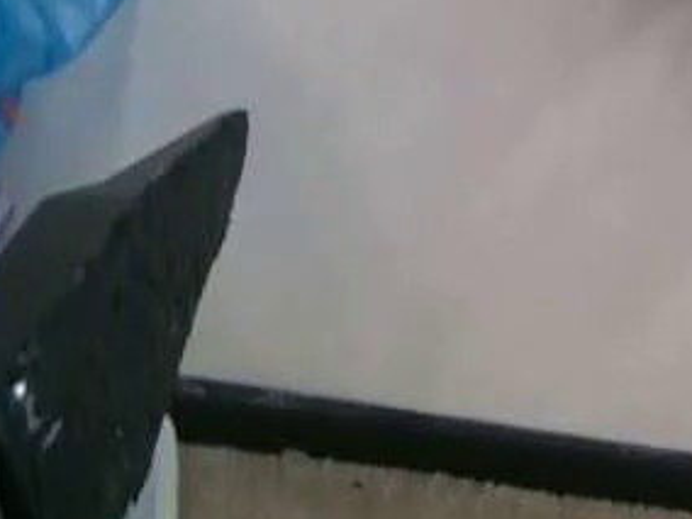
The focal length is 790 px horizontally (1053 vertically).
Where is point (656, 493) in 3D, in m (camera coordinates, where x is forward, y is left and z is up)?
(0.688, -0.279, -0.158)

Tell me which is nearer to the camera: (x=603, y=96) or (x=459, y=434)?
(x=603, y=96)

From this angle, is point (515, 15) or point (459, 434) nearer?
point (515, 15)

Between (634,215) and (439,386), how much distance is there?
192mm

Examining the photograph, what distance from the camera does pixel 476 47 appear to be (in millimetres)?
484

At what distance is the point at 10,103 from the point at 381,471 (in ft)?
1.17

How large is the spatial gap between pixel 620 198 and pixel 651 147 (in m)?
0.04

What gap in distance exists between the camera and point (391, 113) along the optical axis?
0.52 meters

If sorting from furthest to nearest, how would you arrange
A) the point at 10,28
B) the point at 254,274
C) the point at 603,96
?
the point at 254,274
the point at 603,96
the point at 10,28

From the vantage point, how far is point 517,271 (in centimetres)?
57.8

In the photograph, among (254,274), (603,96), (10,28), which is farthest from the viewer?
(254,274)

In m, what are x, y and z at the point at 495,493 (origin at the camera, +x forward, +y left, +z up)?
(0.686, -0.132, -0.150)

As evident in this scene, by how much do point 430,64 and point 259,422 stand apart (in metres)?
0.28

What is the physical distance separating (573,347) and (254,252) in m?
0.25

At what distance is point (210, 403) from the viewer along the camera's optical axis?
26.09 inches

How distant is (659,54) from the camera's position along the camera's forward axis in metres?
0.47

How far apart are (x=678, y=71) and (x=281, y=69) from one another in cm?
25.6

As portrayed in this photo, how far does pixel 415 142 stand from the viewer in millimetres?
526

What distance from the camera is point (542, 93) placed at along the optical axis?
498mm

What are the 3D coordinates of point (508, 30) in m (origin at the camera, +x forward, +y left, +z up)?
(0.477, -0.102, 0.106)

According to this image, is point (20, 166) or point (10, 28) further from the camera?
point (20, 166)

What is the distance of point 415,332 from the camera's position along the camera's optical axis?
0.62 metres

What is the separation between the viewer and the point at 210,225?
122 mm
